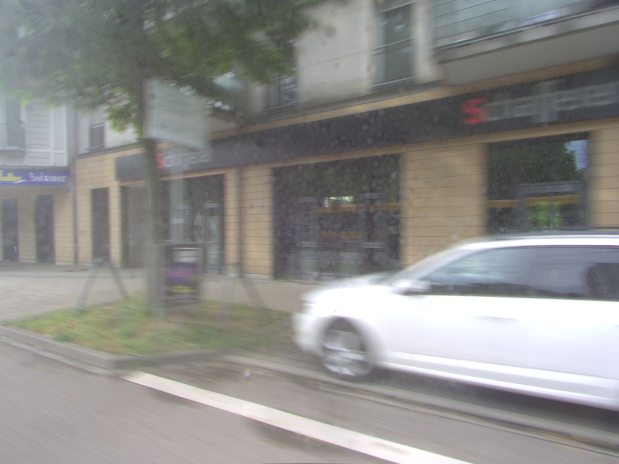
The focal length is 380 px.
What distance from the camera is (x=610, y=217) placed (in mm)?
6679

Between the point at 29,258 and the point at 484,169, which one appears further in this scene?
the point at 29,258

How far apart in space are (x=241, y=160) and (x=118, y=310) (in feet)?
18.8

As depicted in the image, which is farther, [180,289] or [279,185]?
[279,185]

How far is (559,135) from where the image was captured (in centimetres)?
706

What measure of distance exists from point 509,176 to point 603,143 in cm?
902

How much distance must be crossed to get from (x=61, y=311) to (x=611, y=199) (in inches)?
376

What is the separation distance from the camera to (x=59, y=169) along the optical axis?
50.1 feet

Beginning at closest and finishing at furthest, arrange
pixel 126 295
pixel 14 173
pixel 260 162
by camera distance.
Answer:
pixel 126 295
pixel 260 162
pixel 14 173

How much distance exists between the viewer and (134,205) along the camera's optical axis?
14385 millimetres

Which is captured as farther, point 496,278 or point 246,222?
point 246,222

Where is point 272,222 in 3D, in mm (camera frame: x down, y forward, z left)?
(-250, 10461, 1024)

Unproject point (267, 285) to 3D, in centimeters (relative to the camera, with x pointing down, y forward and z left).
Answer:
(128, 932, 104)

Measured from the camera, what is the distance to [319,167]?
10108 mm

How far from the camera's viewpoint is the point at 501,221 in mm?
18959

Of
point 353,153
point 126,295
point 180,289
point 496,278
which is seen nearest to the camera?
point 496,278

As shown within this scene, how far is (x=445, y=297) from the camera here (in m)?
3.40

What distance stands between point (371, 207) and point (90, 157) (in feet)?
39.6

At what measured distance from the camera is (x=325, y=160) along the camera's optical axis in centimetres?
949

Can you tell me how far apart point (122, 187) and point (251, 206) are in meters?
6.29

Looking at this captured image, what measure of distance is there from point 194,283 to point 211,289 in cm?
366

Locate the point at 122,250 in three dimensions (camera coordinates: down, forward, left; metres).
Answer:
(0.67, 13.99, 6.93)

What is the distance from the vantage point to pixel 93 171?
14779 millimetres
